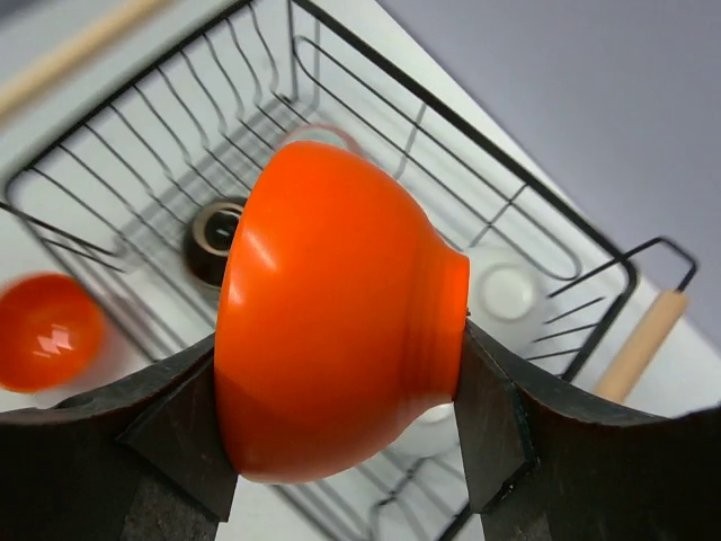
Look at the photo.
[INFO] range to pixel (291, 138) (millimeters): 464
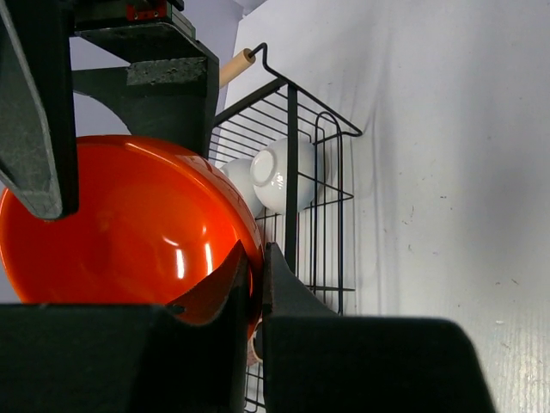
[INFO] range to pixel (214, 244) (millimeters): 163
